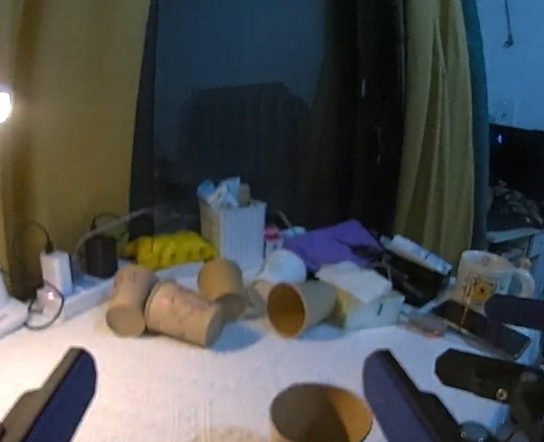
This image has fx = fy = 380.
How far away from the viewer does the point at (283, 370) sit? -> Approximately 40.6 cm.
Can you tell if the point at (330, 232) is closer to the camera than the white basket located at (233, 227)? Yes or no? -> no
Is distance camera to the point at (406, 287) smaller than 29 cm? Yes or no? -> no
Not the pixel distance, the real one: how far is the point at (520, 168) from the white basket located at (233, 227)? -> Close to 162.3 cm.
What's the distance to the point at (520, 168) from the camera position? -> That's 157.0 cm.
